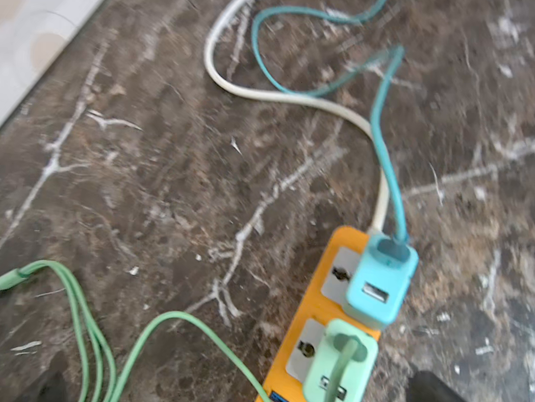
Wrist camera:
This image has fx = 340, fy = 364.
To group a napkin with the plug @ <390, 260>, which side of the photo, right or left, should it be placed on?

right

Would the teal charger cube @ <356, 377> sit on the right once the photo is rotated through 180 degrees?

no

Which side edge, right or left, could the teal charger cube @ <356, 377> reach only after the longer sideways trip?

left

